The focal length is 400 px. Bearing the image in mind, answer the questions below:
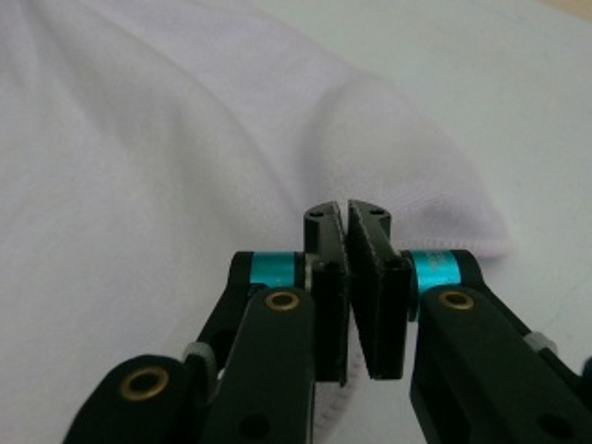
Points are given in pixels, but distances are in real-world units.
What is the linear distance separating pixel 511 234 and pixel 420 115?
0.07m

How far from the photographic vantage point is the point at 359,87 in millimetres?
218

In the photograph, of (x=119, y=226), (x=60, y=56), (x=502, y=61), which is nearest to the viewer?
(x=119, y=226)

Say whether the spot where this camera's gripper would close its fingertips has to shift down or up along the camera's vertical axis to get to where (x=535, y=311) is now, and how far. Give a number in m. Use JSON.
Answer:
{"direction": "down", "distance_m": 0.029}

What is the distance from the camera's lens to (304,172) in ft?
0.65

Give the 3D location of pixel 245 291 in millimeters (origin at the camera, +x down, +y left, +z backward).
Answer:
(14, 10, -82)

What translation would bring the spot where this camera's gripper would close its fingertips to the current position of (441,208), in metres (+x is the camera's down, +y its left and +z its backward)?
(-0.012, -0.054, -0.063)

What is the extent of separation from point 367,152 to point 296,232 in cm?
5.2

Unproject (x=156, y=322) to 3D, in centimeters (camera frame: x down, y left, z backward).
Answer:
(4.3, 5.9, -17.1)

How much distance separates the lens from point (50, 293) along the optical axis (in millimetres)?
183

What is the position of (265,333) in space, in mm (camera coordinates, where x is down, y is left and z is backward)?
(17, 5, -62)

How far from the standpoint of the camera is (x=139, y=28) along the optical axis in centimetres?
26.8

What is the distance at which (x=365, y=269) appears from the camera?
8.9 centimetres

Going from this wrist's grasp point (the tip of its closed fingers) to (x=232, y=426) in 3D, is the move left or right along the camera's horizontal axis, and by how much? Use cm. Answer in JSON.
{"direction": "left", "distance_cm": 1.8}

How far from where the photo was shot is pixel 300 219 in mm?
183

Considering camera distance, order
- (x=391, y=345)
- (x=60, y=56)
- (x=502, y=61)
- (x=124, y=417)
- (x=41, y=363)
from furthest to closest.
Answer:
(x=60, y=56)
(x=502, y=61)
(x=41, y=363)
(x=391, y=345)
(x=124, y=417)

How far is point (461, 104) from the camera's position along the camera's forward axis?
0.21 metres

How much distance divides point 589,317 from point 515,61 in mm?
144

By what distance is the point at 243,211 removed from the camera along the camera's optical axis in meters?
0.19

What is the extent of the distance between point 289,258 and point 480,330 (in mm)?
40

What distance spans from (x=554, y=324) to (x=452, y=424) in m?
0.12

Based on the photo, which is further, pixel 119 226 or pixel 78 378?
pixel 119 226

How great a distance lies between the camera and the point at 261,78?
0.23m

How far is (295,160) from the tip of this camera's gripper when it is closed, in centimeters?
9.9

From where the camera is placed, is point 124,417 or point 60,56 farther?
point 60,56

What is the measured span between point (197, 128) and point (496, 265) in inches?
6.26
